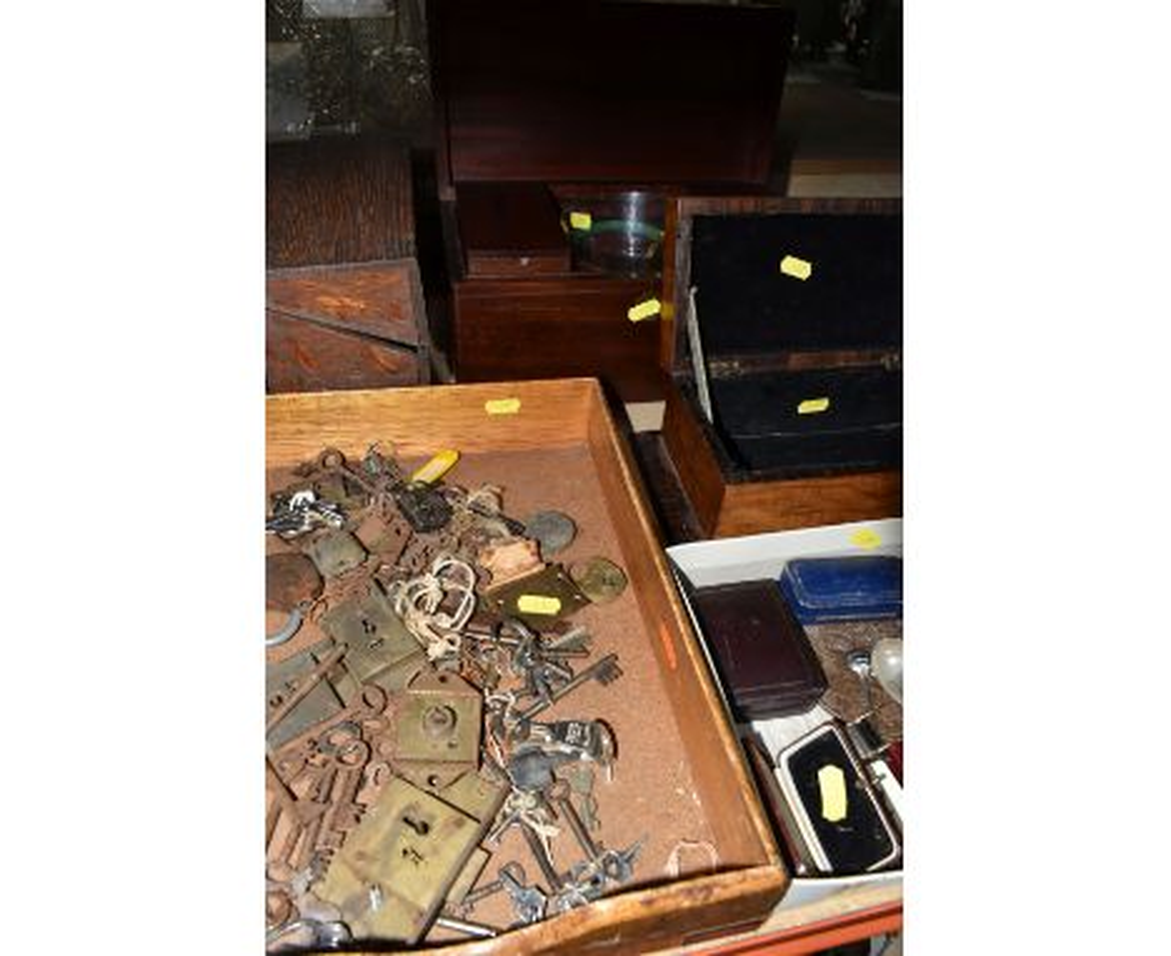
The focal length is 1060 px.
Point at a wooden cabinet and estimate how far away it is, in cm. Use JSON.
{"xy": [341, 269], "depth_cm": 83.4}
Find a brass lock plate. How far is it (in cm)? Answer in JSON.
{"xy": [399, 864], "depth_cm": 61.6}
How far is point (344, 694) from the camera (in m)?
0.700
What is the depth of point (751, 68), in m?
1.179
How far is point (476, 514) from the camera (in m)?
0.833
